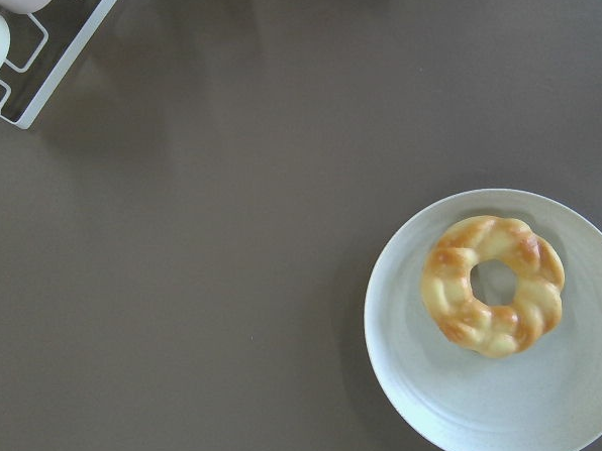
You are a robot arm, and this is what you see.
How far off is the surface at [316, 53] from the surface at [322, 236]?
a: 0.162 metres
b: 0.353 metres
a
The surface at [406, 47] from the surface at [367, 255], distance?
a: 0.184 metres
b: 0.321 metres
a
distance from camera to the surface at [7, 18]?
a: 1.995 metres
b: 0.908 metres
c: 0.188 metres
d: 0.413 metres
d
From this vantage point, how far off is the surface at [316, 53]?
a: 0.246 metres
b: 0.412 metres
b
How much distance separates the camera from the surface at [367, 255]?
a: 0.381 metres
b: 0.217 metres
a
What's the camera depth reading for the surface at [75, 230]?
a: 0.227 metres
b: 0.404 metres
b
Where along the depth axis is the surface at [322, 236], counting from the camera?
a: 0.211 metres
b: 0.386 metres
b
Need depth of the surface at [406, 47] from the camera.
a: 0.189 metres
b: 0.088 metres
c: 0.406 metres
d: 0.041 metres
c
